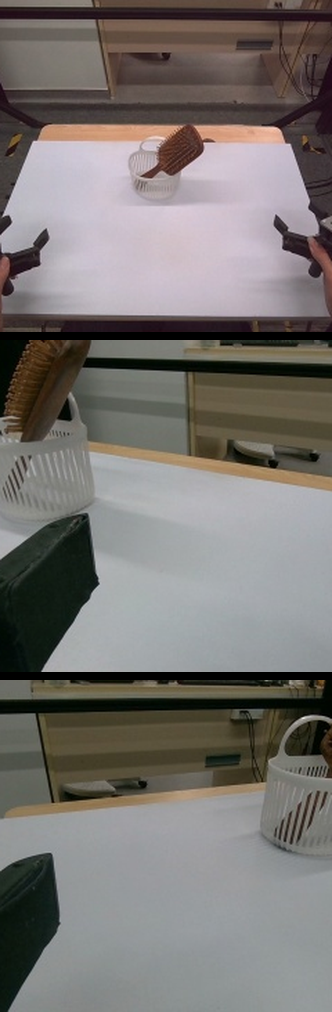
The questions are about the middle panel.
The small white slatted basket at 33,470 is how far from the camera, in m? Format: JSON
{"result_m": 0.329}
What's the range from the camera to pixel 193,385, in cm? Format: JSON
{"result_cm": 145.5}
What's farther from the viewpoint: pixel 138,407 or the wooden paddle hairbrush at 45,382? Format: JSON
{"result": "pixel 138,407"}
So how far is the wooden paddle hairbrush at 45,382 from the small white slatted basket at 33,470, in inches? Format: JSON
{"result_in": 3.8}
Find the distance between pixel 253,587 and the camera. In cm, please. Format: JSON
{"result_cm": 24.2}
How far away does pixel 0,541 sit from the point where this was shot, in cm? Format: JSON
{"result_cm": 33.3}
